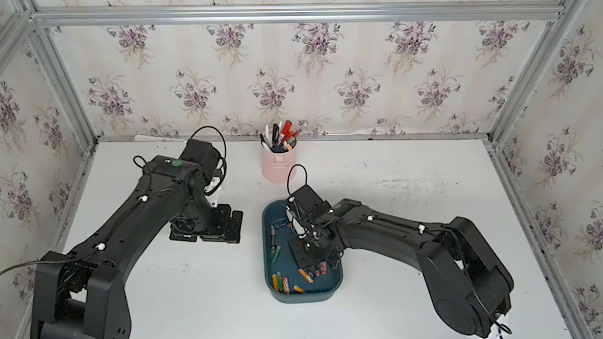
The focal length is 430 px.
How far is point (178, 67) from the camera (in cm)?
110.0
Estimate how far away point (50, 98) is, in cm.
108.2
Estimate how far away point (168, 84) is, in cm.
113.6
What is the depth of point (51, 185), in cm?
108.8
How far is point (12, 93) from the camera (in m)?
0.925
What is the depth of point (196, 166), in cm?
65.2
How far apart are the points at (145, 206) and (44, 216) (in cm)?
61.2
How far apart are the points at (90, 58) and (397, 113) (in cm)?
83.3
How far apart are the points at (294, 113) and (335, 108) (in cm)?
11.8
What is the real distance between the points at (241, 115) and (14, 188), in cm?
58.6
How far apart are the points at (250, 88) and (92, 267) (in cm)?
76.5
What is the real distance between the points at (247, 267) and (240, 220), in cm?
20.5
